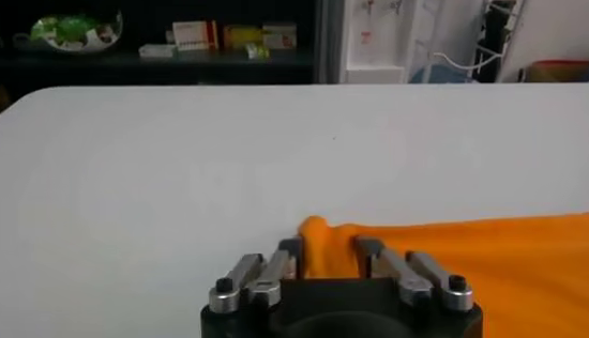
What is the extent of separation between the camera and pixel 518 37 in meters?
1.739

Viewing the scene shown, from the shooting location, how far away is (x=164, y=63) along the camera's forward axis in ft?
4.685

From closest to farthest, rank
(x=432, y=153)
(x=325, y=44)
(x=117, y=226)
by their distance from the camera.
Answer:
(x=117, y=226)
(x=432, y=153)
(x=325, y=44)

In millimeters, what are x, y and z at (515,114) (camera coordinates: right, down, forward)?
(244, -60, 372)

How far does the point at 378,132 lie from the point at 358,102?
0.066 m

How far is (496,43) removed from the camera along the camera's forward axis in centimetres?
157.6

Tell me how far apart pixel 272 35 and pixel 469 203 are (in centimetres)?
143.4

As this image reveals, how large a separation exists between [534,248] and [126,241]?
0.886 ft

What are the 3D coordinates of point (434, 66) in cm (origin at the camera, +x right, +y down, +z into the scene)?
(66.9, -48.9, 163.6)

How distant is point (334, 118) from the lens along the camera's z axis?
36.6 cm

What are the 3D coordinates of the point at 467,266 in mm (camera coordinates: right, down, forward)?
(123, 69, 244)

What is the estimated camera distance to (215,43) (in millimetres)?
1560

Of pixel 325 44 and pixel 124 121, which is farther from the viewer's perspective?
pixel 325 44

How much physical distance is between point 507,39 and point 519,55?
0.332 meters

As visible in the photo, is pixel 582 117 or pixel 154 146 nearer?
pixel 154 146

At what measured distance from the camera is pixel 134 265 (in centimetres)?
22.0

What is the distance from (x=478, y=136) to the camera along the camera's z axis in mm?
338

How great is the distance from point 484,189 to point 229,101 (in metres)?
0.273

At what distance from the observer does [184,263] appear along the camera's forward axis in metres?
0.221

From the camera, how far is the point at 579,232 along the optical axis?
0.772 ft

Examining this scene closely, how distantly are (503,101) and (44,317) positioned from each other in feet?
1.509

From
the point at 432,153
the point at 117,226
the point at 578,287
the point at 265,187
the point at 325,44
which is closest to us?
the point at 578,287

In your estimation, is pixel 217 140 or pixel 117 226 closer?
pixel 117 226
